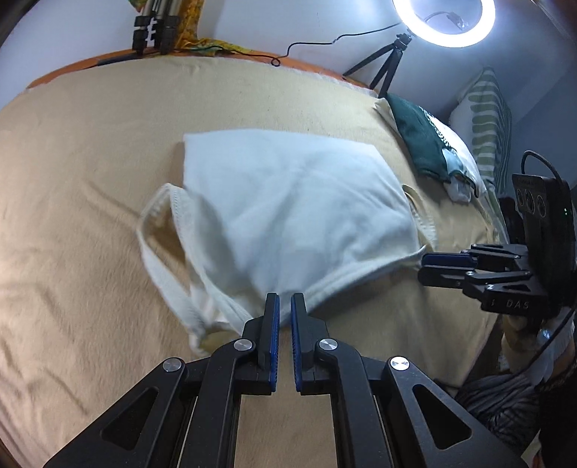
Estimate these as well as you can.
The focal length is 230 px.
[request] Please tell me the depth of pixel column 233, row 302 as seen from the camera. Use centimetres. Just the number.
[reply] 13.2
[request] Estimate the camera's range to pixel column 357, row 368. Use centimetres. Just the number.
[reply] 6.2
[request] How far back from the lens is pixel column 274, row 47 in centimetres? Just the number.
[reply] 35.0
